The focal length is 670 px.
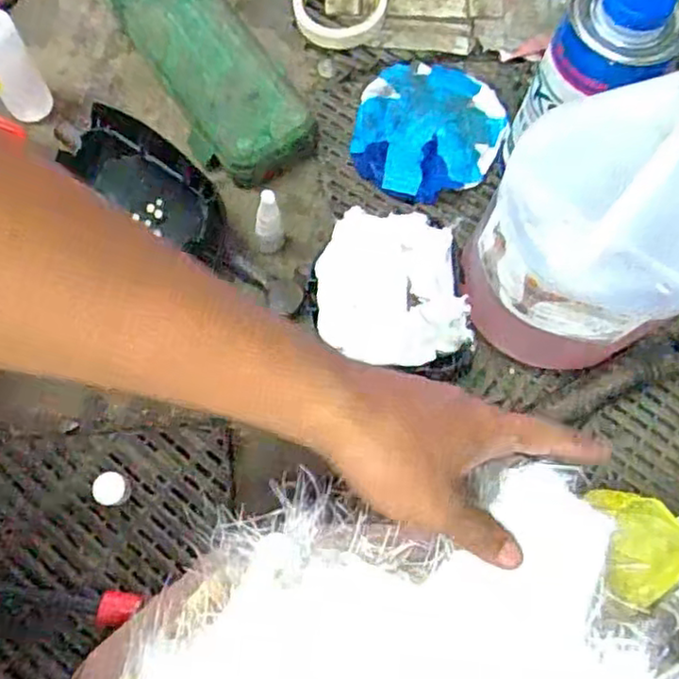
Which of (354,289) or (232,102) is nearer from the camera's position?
(354,289)

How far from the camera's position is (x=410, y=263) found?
0.537 metres

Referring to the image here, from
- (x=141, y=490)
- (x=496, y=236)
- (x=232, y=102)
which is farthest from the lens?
(x=232, y=102)

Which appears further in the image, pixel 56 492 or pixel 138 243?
pixel 56 492

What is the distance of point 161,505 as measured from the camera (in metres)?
0.533

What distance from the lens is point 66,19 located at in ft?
2.342

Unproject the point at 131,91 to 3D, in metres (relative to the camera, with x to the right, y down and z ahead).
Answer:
(-0.214, -0.256, 0.682)

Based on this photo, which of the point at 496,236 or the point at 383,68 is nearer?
the point at 496,236

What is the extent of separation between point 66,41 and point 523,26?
469 mm

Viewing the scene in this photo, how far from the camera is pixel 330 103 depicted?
65.8cm

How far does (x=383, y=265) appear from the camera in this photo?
53.8 cm

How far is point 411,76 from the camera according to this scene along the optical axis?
0.656 meters

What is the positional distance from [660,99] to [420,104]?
31.3 cm

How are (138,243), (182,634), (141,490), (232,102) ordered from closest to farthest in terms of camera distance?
(138,243)
(182,634)
(141,490)
(232,102)

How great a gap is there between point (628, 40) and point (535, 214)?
5.34 inches

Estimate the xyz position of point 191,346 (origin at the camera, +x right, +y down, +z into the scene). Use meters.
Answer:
(-0.059, 0.003, 0.268)

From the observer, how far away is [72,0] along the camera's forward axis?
0.713m

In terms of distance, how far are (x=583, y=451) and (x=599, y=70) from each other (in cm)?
26.6

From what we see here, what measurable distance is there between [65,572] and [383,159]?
0.443 m

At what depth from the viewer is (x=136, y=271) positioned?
0.257m

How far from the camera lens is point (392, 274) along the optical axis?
53.9cm

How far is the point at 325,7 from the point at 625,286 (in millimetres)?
460

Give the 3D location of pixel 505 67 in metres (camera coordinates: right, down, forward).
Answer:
(0.168, -0.276, 0.673)
